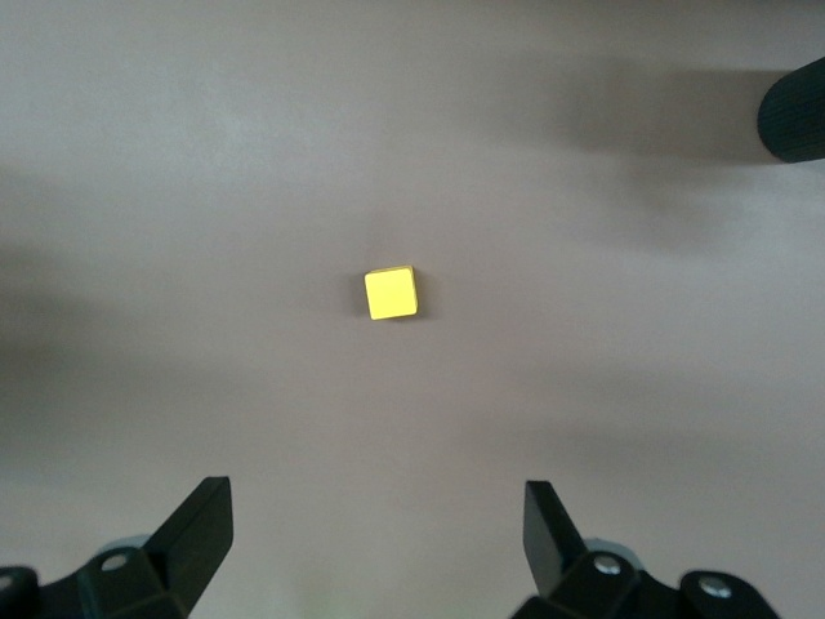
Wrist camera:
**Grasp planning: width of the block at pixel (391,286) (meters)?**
0.051

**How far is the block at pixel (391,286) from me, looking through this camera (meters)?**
0.535

